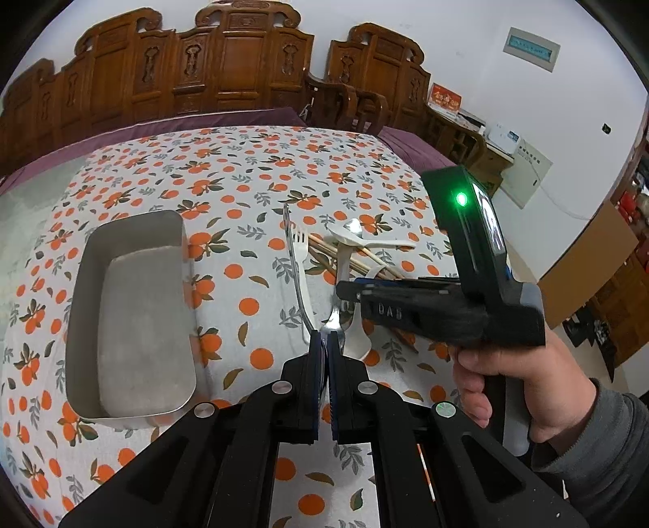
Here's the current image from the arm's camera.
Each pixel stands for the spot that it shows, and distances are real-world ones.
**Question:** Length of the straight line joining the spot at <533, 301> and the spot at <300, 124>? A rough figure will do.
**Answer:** Around 1.10 m, point to point.

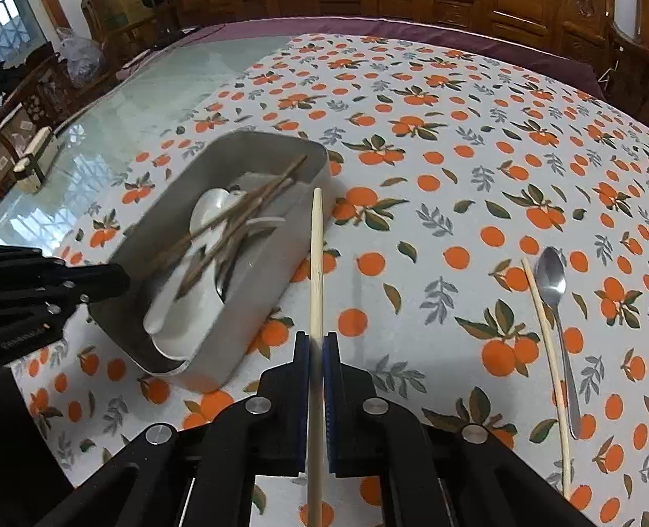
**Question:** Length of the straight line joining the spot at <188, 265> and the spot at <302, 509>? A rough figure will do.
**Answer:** Around 0.19 m, point to point.

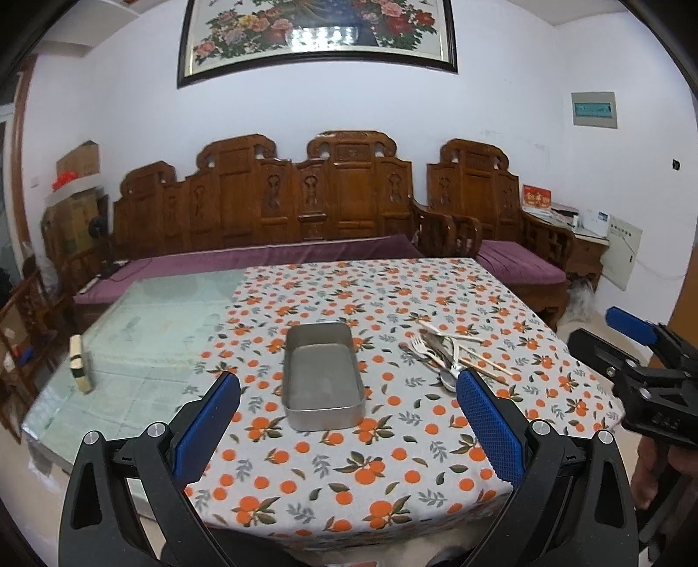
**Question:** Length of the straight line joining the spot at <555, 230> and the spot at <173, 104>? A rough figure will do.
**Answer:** Around 2.52 m, point to point.

